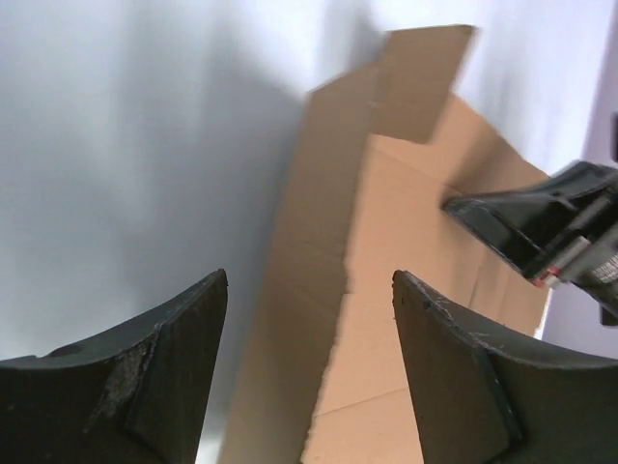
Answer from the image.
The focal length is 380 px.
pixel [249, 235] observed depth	18 cm
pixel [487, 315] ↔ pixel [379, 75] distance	40 cm
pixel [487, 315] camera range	44 cm
